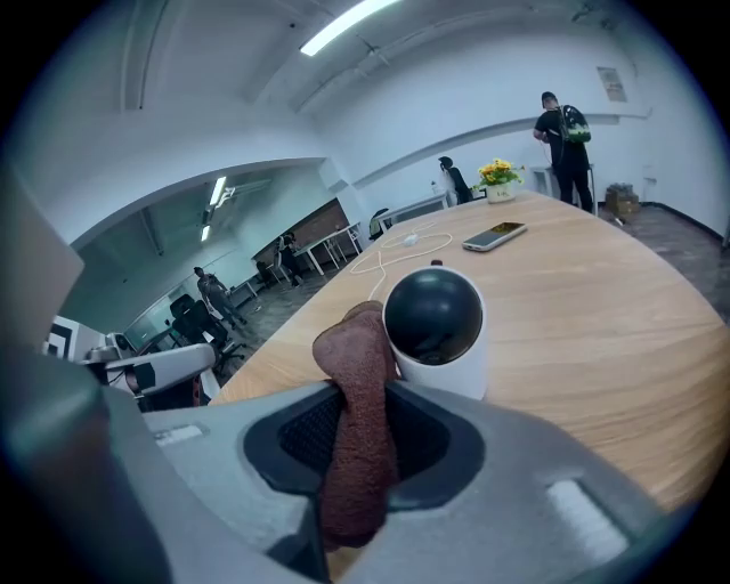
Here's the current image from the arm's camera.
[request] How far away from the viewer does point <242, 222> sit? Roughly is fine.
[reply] Approximately 495 cm
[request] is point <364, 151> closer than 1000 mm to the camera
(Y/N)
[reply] N
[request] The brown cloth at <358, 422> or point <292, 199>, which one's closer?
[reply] The brown cloth at <358, 422>
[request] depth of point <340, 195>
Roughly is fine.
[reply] Approximately 317 cm
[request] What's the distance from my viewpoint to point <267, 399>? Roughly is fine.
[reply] Approximately 6 cm
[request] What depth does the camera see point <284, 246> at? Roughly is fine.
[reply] Approximately 383 cm
